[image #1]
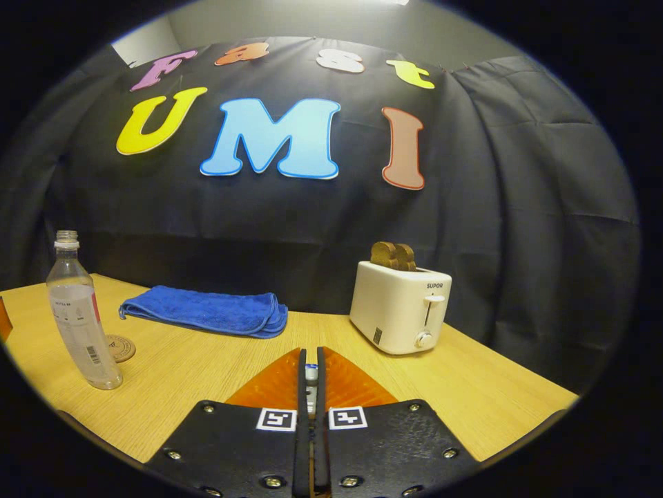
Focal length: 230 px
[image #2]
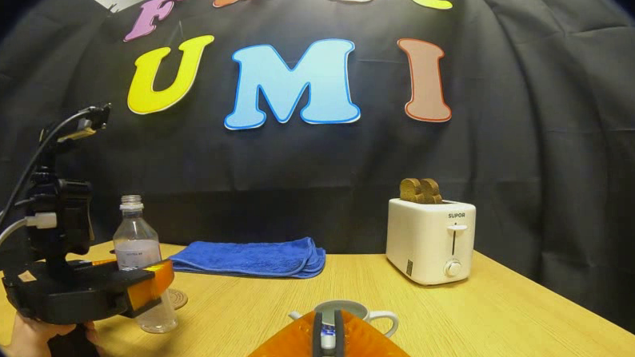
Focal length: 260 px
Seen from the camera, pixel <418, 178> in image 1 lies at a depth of 592 mm.
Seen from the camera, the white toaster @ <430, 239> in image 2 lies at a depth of 390 mm.
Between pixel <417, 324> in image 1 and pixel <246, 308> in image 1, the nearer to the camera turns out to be pixel <417, 324> in image 1.
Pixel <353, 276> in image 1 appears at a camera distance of 557 mm.
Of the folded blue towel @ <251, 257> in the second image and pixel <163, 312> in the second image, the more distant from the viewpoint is the folded blue towel @ <251, 257> in the second image.
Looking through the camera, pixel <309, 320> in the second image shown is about 117 mm away.
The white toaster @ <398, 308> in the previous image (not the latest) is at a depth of 331 mm.
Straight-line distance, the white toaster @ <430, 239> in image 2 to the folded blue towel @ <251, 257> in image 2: 367 mm.
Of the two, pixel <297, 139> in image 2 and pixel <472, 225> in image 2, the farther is pixel <297, 139> in image 2.
